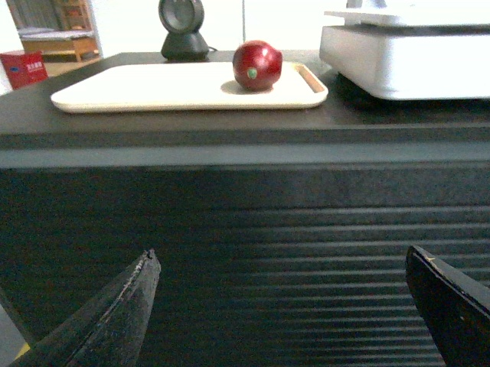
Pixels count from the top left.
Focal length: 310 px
[request] How far is the dark red mango from where the fingertips are? Roughly is fine. Tell me briefly.
[reply] Something like 12 in.
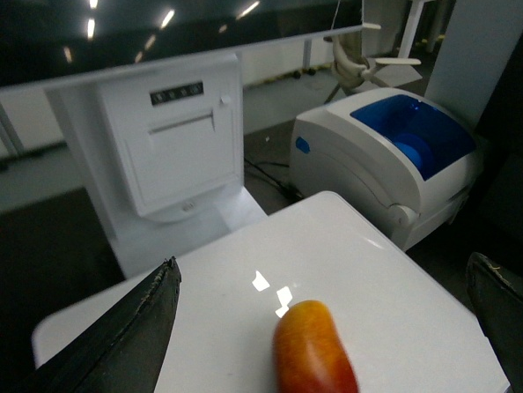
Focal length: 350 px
[request] How far is the mango from where the fingertips are? Roughly is fine. Tell me briefly.
[reply] Something like 7 in.
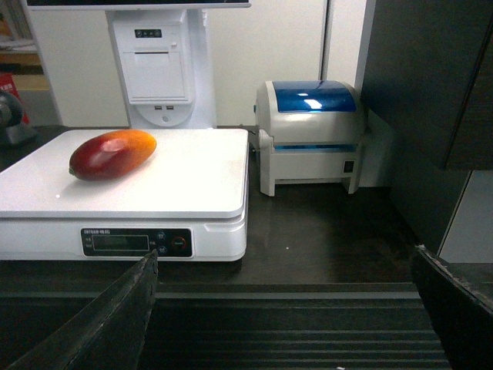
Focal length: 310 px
[request] How far is the mango from where the fingertips are? Roughly is fine. Tell me briefly.
[reply] Something like 14 in.
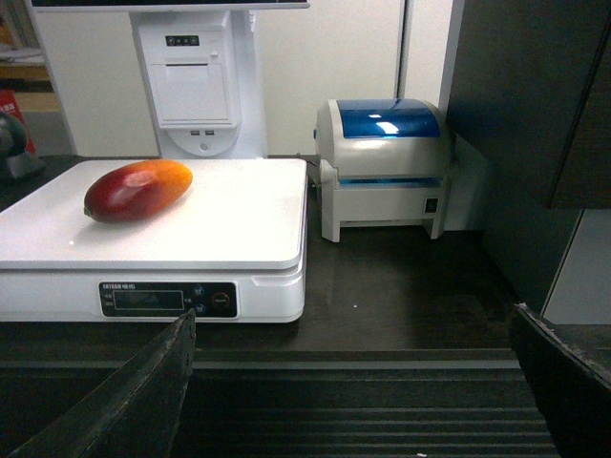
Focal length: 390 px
[request] How far is the mango from where the fingertips are? Roughly is fine. Tell me briefly.
[reply] Something like 14 in.
